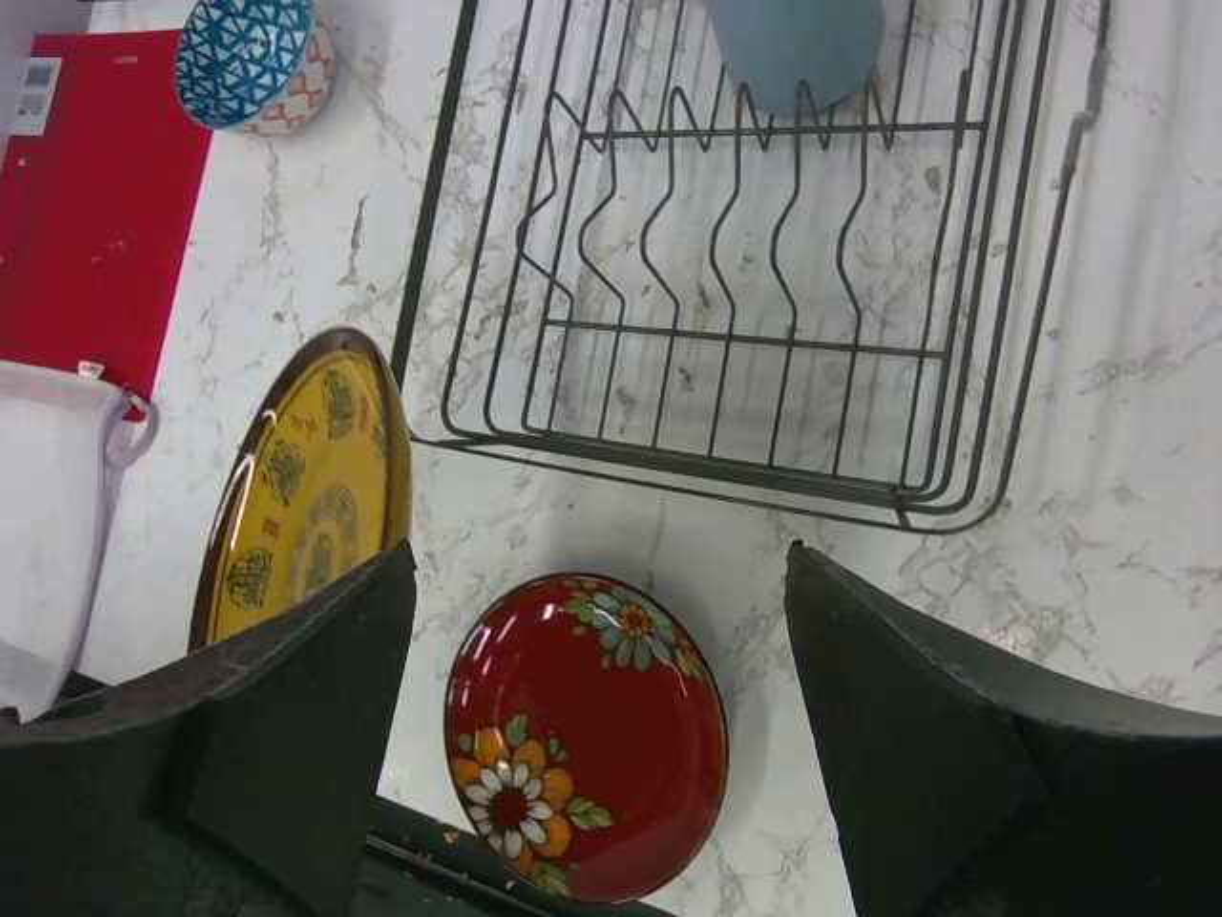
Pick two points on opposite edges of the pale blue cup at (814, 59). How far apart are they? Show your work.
Actual span ~ 7.1 cm
Edges: (724, 59), (875, 59)
Apparent span = 875 - 724 = 151 px
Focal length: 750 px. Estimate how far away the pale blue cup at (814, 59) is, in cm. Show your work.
Distance from the camera = focal length * actual span / apparent span = 750 * 7.1 / 151 = 35.3 cm
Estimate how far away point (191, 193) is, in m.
0.562
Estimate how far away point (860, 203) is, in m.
0.378
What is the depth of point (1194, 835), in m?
0.050
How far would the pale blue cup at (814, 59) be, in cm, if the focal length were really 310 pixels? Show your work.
Distance from the camera = focal length * actual span / apparent span = 310 * 7.1 / 151 = 14.6 cm
